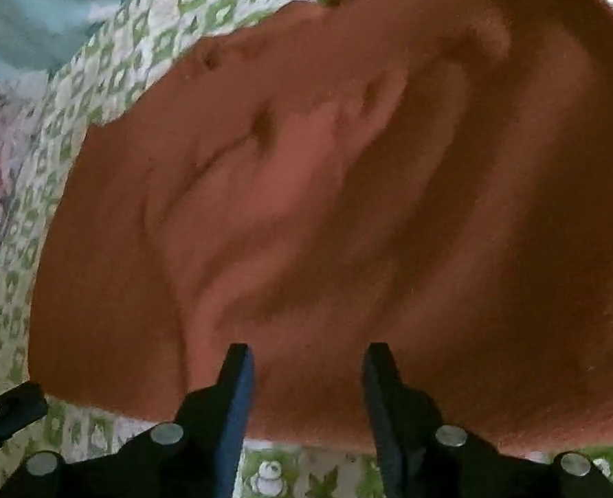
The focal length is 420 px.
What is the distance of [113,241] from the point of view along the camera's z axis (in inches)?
11.74

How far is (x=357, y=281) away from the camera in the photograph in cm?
20.7

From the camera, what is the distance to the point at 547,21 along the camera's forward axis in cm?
16.8

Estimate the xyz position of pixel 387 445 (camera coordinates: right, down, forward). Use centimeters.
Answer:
(1.8, 4.3, 8.5)

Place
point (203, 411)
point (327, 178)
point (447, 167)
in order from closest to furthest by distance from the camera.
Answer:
point (203, 411) → point (447, 167) → point (327, 178)

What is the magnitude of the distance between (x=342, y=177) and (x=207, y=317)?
0.113 metres

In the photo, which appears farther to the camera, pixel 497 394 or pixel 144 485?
pixel 497 394

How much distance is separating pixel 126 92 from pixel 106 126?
0.166 ft

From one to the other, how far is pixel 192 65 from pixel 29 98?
0.425 metres

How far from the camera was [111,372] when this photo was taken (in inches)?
9.85

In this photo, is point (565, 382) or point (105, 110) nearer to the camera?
point (565, 382)

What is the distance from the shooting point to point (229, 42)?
12.02 inches

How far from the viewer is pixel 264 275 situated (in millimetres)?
244

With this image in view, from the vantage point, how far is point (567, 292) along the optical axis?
13.5 cm

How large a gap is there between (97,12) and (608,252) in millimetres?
592

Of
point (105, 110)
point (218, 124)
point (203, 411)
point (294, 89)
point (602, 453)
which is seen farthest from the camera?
point (105, 110)

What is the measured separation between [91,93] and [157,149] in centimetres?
21.2

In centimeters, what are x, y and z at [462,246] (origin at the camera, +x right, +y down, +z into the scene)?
(6.7, -0.1, 17.3)

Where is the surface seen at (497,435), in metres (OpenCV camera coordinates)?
(0.071, 0.069, 0.135)

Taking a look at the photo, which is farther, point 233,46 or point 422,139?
point 233,46

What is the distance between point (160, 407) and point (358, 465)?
11.7 cm

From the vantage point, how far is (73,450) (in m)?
0.290

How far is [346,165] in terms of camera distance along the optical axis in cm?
24.0
